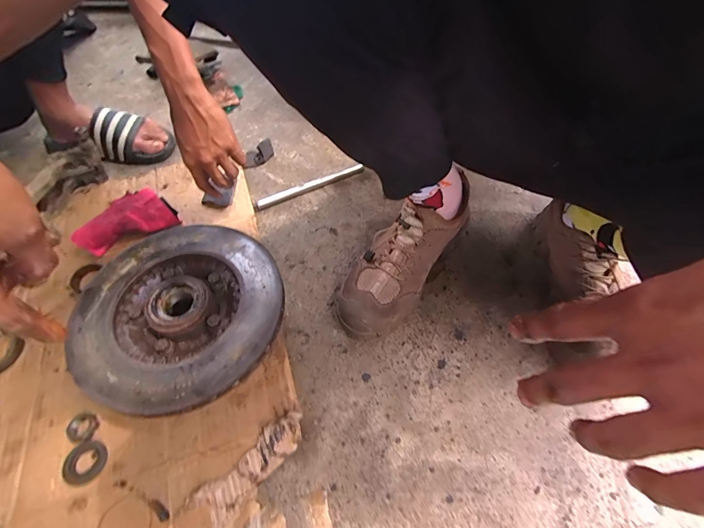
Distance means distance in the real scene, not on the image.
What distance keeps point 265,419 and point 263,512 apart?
92 mm

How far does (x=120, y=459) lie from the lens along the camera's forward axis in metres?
0.408

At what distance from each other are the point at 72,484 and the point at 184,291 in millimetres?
235

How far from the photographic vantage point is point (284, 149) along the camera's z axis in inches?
28.74

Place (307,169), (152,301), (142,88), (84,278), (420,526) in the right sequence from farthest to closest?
(142,88)
(307,169)
(84,278)
(152,301)
(420,526)

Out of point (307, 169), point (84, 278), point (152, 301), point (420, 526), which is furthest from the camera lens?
point (307, 169)

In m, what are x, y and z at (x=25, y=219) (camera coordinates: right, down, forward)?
(-0.201, -0.027, 0.220)

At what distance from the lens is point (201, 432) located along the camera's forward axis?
42.3cm

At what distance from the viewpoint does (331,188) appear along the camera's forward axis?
0.658m

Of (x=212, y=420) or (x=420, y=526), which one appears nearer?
(x=420, y=526)

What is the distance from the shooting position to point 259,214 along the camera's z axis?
0.629 m

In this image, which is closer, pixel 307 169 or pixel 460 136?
pixel 460 136

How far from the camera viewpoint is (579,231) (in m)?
0.462

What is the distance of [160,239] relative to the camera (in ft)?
1.593

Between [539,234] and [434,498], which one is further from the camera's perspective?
[539,234]

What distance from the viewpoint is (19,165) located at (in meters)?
0.704

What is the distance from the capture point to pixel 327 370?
0.471m

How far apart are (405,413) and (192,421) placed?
0.256 m

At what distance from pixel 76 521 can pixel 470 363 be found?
478mm

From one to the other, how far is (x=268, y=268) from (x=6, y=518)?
37.6cm

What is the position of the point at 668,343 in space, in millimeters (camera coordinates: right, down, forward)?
(116, 29, 131)

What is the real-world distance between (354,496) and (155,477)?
0.223m

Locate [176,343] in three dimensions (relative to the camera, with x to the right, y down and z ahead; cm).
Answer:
(-20.8, 9.4, 42.5)
